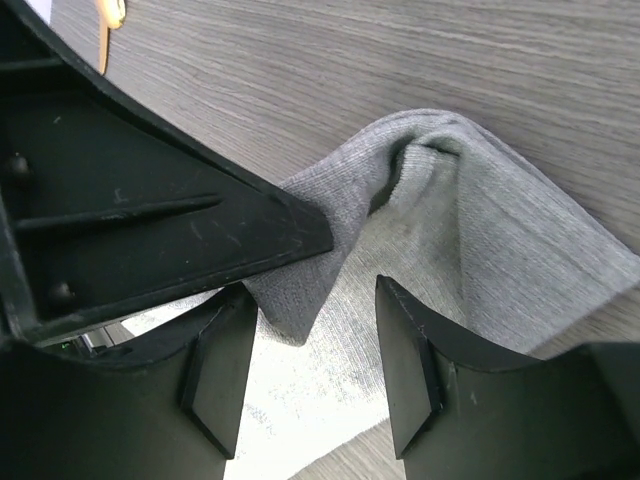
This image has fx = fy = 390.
Current distance from fingertips to the cloth at (x=476, y=234)? Answer: Approximately 0.063 metres.
